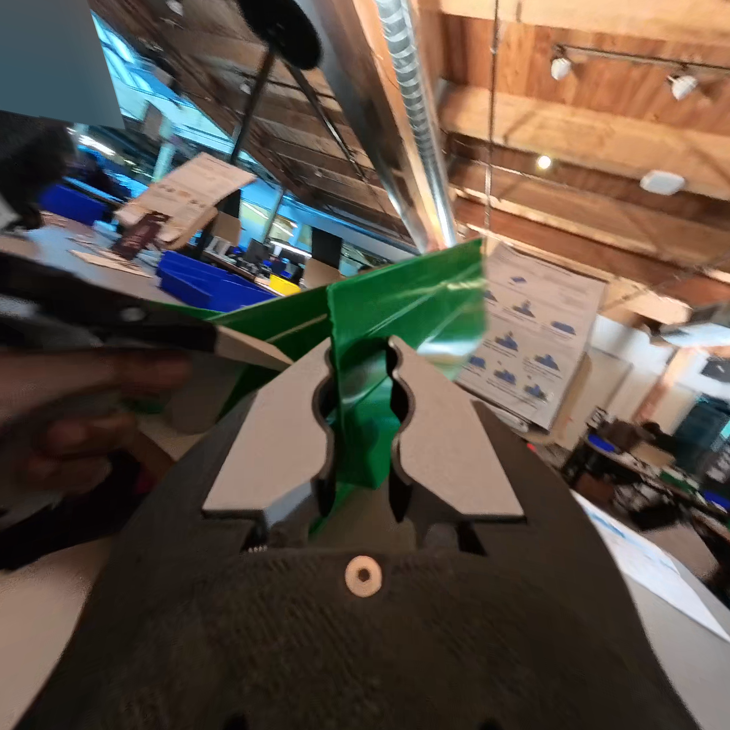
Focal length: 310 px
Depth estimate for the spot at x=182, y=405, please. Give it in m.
About 0.157 m
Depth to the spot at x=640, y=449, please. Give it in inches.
About 145.1 in
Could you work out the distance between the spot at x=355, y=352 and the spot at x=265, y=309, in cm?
About 11.2 cm
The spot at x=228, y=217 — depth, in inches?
About 103.5 in
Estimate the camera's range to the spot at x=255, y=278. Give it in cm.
About 240.6 cm
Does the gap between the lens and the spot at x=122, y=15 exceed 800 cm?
No
